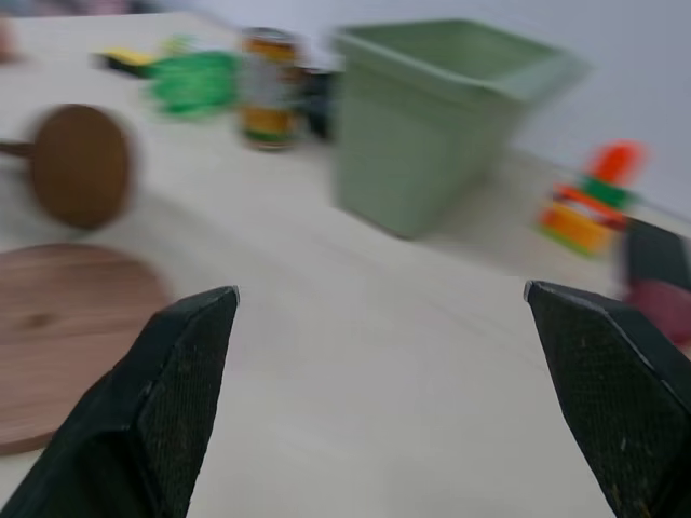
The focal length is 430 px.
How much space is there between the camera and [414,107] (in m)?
0.32

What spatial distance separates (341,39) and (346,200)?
14.2 centimetres

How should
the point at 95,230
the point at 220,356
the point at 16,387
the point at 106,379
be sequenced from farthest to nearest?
the point at 95,230, the point at 16,387, the point at 220,356, the point at 106,379

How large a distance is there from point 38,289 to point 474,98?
0.995 ft

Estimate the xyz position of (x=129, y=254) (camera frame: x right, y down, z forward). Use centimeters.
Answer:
(-14.7, -0.3, 29.7)

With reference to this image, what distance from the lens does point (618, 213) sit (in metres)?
0.42

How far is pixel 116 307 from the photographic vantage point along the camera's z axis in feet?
0.85

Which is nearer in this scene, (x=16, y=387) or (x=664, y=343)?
(x=664, y=343)

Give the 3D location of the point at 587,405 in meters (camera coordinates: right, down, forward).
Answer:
(0.045, 0.027, 0.077)

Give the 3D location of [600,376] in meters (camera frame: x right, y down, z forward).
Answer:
(0.045, 0.020, 0.073)

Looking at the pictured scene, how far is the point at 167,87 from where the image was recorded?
49.0 centimetres

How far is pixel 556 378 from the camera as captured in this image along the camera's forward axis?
8.9 cm

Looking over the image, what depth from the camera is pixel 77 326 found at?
0.24 metres

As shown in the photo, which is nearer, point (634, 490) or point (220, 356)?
point (634, 490)

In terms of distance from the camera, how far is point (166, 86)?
1.604 feet

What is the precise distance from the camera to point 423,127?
323 millimetres

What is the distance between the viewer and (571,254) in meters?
0.45

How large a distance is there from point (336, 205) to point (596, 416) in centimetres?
36.5

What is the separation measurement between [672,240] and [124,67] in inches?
28.84

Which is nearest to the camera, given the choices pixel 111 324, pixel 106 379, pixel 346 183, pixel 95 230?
pixel 106 379

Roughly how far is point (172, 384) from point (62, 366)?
20.2cm

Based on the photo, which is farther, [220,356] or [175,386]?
[220,356]
